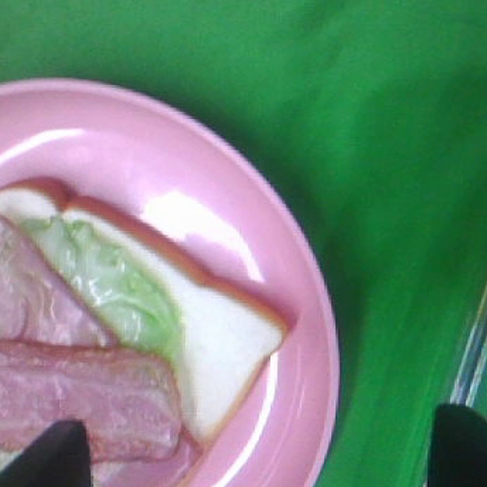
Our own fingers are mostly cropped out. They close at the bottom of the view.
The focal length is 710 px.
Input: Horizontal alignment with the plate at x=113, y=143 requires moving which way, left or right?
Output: To center on the plate at x=113, y=143, the arm must translate left.
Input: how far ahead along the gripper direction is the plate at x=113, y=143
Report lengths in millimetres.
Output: In the pointing direction, the distance still to close between the jaws and the plate at x=113, y=143 is 184 mm.
